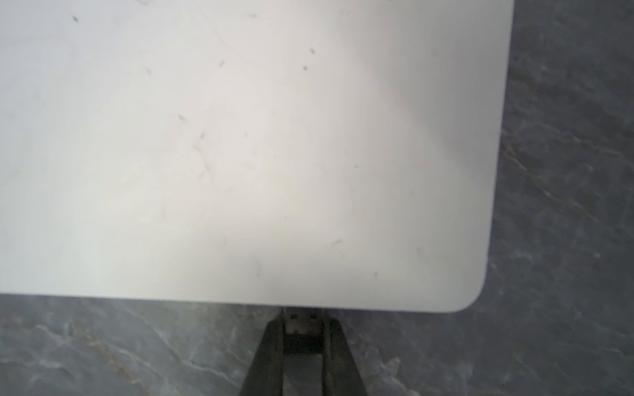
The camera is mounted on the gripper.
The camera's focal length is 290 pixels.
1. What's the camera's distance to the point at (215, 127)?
roughly 78 millimeters
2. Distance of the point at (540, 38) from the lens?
roughly 91 millimeters
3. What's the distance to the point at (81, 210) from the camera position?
roughly 80 millimeters
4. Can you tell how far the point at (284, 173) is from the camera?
roughly 84 millimeters
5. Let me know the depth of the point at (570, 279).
roughly 105 millimeters
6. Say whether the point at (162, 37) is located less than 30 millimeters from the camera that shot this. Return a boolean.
false
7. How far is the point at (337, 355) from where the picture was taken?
roughly 83 millimeters
